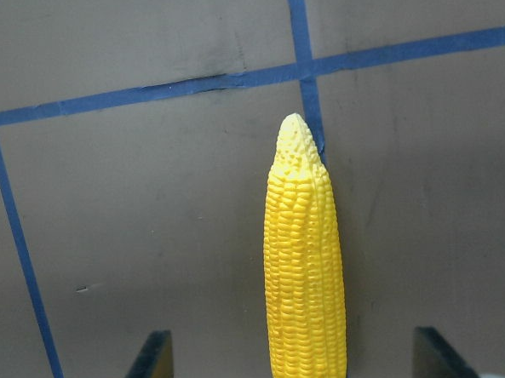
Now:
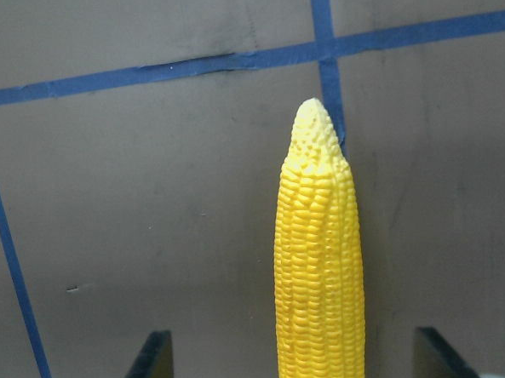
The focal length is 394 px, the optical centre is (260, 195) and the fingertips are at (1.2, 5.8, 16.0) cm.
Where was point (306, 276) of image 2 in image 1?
[291, 268]
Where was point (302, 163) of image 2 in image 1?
[286, 169]
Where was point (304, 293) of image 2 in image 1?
[290, 284]
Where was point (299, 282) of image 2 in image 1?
[285, 274]
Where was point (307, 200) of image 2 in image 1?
[290, 202]
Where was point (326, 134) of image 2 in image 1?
[306, 145]
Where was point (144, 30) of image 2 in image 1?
[145, 55]
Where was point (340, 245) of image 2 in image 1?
[320, 241]
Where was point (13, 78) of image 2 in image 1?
[28, 99]
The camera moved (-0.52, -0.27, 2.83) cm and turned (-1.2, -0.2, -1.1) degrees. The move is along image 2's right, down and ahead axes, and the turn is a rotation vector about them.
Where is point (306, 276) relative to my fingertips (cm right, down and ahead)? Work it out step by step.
Same point in image 1: (291, 268)
Lens distortion: small, but the shift is too small to rely on once the turn is undone
Estimated depth ~ 19.9 cm
Right of the camera = (x - centre x) * depth / focal length = (306 - 260) * 19.9 / 394 = 2.3 cm
Down from the camera = (y - centre y) * depth / focal length = (276 - 195) * 19.9 / 394 = 4.1 cm
Offset = (right, down, depth) - fingertips = (2.3, 4.1, 19.9) - (1.2, 5.8, 16.0) = (1.1, -1.7, 3.9) cm
Between the fingers? no
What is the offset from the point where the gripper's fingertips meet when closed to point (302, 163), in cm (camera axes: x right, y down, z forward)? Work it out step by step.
Same point in image 1: (286, 169)
Lens distortion: small
Corrected for the turn = (286, 169) rotated by (1.2, 0.2, 1.1) degrees = (288, 161)
Disparity in x = 288 - 302 = -14 px
Pixels from centre = 288 - 260 = 28 px
Depth = (focal length * move right - pixels from centre * move ahead) / disparity = (394 * (-0.52) - 28 * 2.83) / (-14) = (-204.88 - 79.24) / (-14) = -284.12 / (-14) = 20.3 cm
Right of the camera = (x - centre x) * depth / focal length = (302 - 260) * 20.3 / 394 = 2.2 cm
Down from the camera = (y - centre y) * depth / focal length = (163 - 195) * 20.3 / 394 = -1.6 cm
Offset = (right, down, depth) - fingertips = (2.2, -1.6, 20.3) - (1.2, 5.8, 16.0) = (1.0, -7.4, 4.3) cm
Between the fingers? no
